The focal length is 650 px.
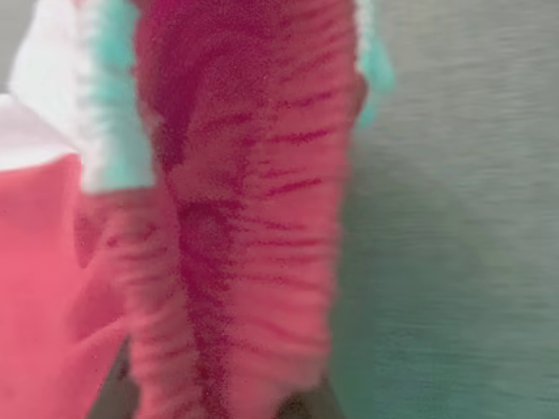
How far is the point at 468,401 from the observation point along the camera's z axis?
140 mm

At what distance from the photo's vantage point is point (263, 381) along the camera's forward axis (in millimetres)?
77

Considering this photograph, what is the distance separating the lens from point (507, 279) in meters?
0.146

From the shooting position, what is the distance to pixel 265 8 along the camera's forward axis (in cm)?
8.8

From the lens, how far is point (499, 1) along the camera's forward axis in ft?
0.575

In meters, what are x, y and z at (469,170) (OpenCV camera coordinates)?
(0.045, -0.009, 0.160)

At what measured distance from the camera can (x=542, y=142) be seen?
155 millimetres

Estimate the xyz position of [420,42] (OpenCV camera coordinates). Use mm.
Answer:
(38, -45, 180)

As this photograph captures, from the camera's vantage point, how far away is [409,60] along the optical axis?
18.0 cm

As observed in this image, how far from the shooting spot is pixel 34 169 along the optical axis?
20.5 cm

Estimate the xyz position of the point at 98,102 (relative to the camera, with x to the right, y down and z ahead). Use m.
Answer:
(-0.020, -0.012, 0.071)

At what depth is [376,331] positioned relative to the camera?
0.154 m
